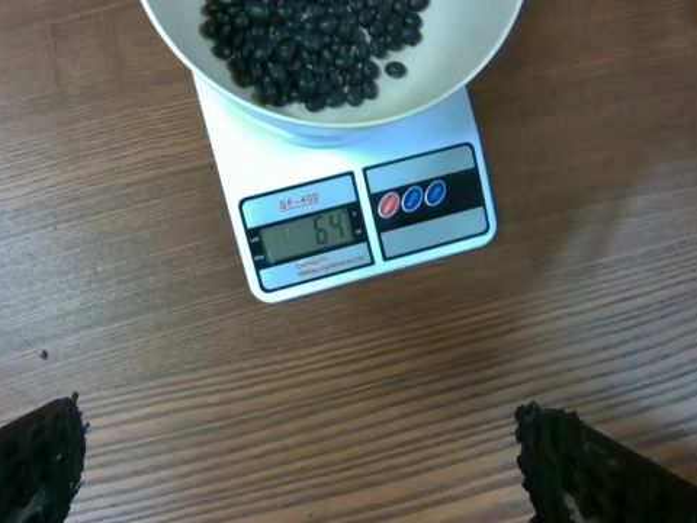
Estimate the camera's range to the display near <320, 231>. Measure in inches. 10.7
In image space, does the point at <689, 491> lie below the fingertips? yes
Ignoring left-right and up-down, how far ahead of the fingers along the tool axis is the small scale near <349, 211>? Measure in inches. 7.3
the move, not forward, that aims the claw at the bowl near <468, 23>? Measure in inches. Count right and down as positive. (+2.9, -3.0)
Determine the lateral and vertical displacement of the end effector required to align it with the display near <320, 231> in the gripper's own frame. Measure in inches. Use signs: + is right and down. (+0.2, +1.2)
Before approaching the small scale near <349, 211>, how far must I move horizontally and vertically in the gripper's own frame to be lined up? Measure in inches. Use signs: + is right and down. (+0.8, +0.8)
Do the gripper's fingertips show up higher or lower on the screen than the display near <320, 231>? lower
